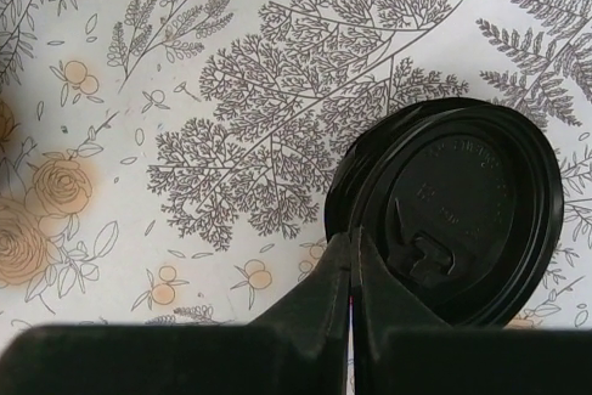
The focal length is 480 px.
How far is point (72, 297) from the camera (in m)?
0.227
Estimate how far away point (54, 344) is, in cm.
3.3
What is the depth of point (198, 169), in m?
0.211
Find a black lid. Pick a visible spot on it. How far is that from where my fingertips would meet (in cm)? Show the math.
Where the fingertips would meet: pixel (352, 245), depth ≈ 14.9 cm
Black lid: pixel (451, 184), depth ≈ 17.7 cm
Forward = object depth - fingertip depth = 17.7 - 14.9 = 2.8 cm
Right of the fingertips ≈ 3.7 cm
Down from the fingertips ≈ -1.9 cm
Total distance = √(forward² + right² + down²) = √(2.8² + 3.7² + (-1.9)²) = 5.0 cm
